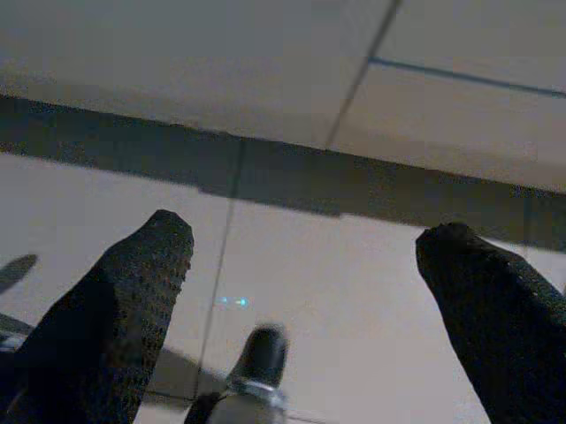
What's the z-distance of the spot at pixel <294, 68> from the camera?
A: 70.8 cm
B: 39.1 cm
B: 39.1 cm
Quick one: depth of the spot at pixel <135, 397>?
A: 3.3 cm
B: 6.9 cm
B: 6.9 cm
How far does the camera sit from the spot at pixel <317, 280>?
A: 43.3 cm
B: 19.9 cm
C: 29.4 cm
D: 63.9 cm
D: 63.9 cm
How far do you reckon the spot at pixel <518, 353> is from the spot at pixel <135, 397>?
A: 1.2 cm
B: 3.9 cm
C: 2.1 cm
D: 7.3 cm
D: 7.3 cm
